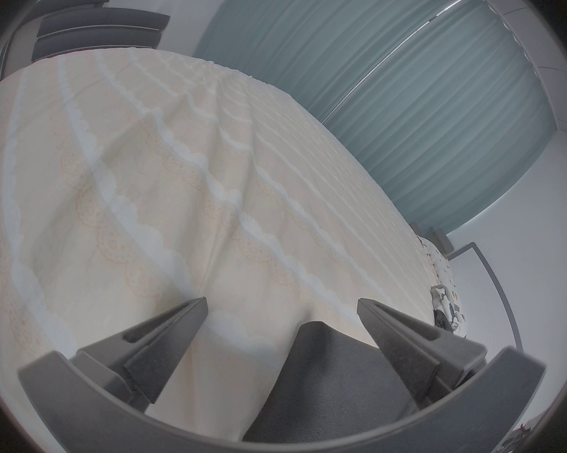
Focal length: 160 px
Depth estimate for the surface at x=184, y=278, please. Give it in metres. roughly 0.08 m
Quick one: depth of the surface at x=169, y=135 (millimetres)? roughly 125 mm
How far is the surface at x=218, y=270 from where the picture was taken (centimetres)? roughly 10 cm
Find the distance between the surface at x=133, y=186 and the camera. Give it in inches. roughly 3 in
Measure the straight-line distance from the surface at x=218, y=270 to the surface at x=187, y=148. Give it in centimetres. roughly 12 cm
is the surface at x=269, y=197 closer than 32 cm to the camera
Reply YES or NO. YES
